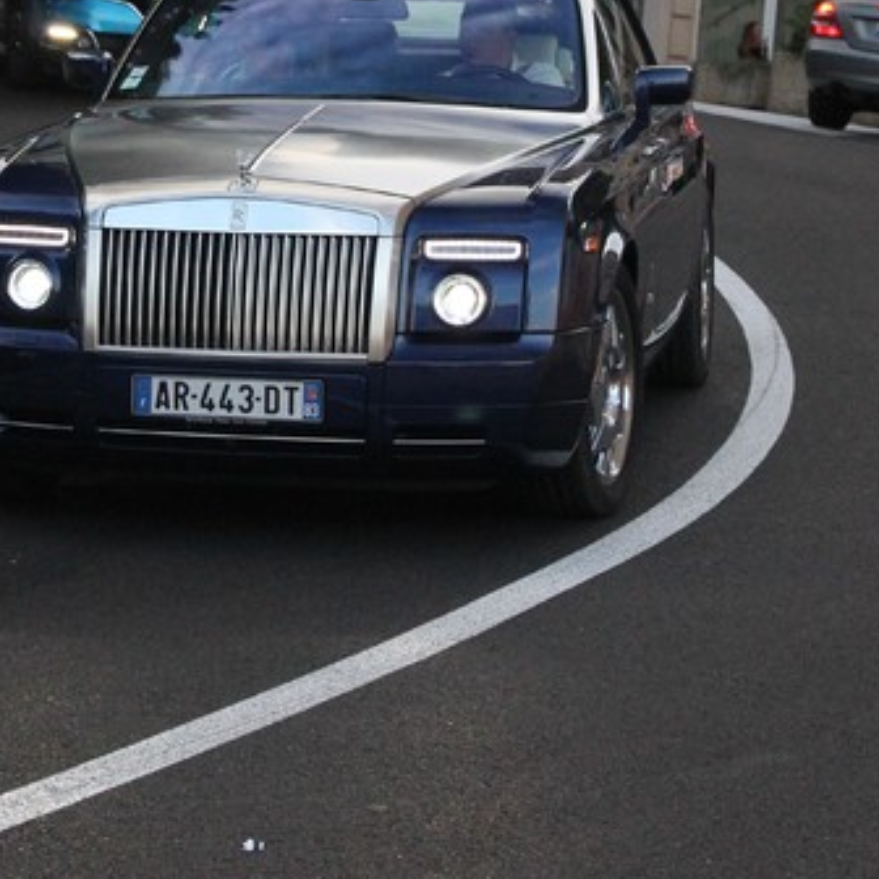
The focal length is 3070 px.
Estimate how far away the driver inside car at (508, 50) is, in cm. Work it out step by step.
Endpoints: (459, 44), (560, 44)
Actual size ≈ 31.8 cm
Apparent size = 560 - 459 = 101 px
Depth = focal length × actual size / apparent size = 3070 × 31.8 / 101 = 966.6 cm
